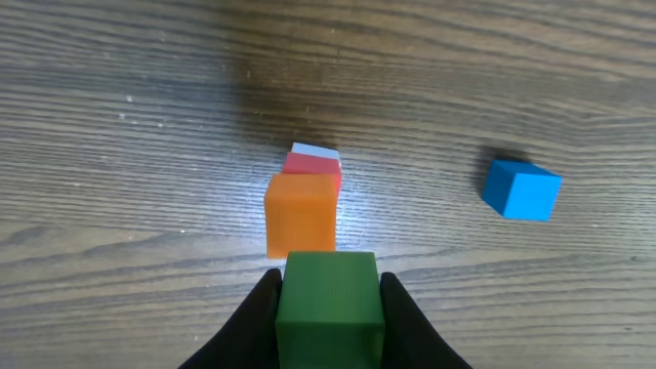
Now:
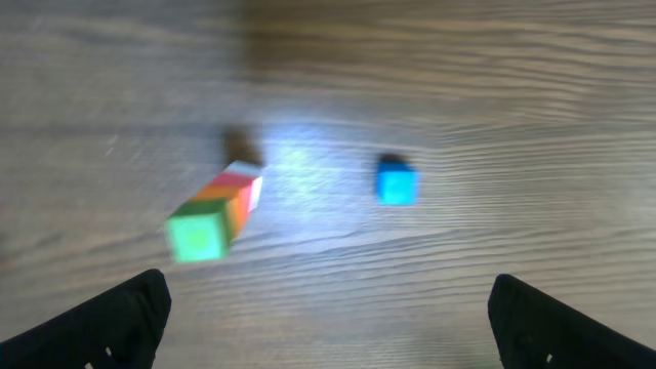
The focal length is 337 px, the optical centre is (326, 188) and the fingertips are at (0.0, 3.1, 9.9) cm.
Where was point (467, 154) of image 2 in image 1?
[615, 157]
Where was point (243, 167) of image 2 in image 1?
[313, 150]
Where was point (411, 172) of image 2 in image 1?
[555, 176]
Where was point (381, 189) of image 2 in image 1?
[505, 196]
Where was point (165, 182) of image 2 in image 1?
[198, 165]
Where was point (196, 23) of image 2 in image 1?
out of view
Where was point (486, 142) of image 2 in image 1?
[644, 143]
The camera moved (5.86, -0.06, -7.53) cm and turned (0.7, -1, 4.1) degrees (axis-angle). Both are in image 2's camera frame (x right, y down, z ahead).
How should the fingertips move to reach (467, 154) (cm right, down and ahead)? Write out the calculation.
Same point in image 1: (615, 157)
Lens distortion: small
Without the rotation = (615, 157) rotated by (-0.7, 1, -4.1) degrees = (622, 140)
Disparity in x = 622 − 467 = 155 px
Pixels from centre = 622 − 326 = 296 px
Depth = (focal length × move right − pixels from centre × move ahead) / disparity = (337 × 5.86 − 296 × (-7.53)) / 155 = (1974.82 − (-2228.88)) / 155 = 4203.7 / 155 = 27.1 cm
Right of the camera ≈ 11.5 cm
Down from the camera ≈ -2.7 cm
Offset = (right, down, depth) − fingertips = (11.5, -2.7, 27.1) − (0.0, 3.1, 9.9) = (11.5, -5.8, 17.2) cm
Between the fingers? no
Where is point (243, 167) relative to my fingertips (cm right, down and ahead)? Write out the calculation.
Same point in image 1: (313, 150)
Lens distortion: small
Without the rotation = (313, 150) rotated by (-0.7, 1, -4.1) degrees = (316, 155)
Disparity in x = 316 − 243 = 73 px
Pixels from centre = 316 − 326 = -10 px
Depth = (focal length × move right − pixels from centre × move ahead) / disparity = (337 × 5.86 − (-10) × (-7.53)) / 73 = (1974.82 − 75.3) / 73 = 1899.52 / 73 = 26.0 cm
Right of the camera = (x − centre x) × depth / focal length = (243 − 326) × 26.0 / 337 = -6.4 cm
Down from the camera = (y − centre y) × depth / focal length = (167 − 188) × 26.0 / 337 = -1.6 cm
Offset = (right, down, depth) − fingertips = (-6.4, -1.6, 26.0) − (0.0, 3.1, 9.9) = (-6.4, -4.7, 16.1) cm
Between the fingers? no
